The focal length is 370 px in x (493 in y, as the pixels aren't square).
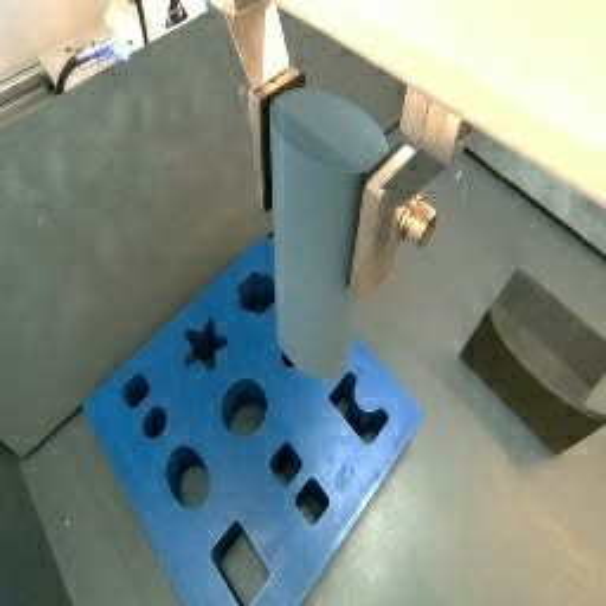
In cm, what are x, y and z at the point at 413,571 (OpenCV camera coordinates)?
(10.8, 18.4, 34.0)

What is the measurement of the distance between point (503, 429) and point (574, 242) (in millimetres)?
258

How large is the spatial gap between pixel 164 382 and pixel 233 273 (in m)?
0.114

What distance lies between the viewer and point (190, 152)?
1.406 ft

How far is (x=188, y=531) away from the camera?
30.7 centimetres

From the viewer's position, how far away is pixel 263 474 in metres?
0.326

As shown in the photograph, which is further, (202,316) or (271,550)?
(202,316)

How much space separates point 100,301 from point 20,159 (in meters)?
0.123

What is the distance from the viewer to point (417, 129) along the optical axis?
0.355 feet

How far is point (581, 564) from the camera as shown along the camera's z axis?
1.125ft

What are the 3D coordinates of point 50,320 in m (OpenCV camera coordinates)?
(-0.250, 0.012, 0.374)

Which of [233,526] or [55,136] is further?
[55,136]

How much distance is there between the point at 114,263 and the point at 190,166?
11.8 cm

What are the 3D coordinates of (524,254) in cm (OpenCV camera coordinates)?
(30.9, -5.2, 49.7)

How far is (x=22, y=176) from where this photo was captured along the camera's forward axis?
351 millimetres

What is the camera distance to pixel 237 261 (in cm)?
41.8

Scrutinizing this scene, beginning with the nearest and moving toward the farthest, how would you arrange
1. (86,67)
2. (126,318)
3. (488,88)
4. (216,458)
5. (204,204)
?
(488,88)
(216,458)
(126,318)
(204,204)
(86,67)

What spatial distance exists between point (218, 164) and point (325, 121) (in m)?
0.341

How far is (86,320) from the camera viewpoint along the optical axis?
39.1 centimetres

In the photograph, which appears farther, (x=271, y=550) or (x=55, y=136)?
(x=55, y=136)

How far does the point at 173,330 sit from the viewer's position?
15.17 inches

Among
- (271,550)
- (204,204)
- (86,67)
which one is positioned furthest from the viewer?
(86,67)

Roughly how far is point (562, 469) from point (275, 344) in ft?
1.020
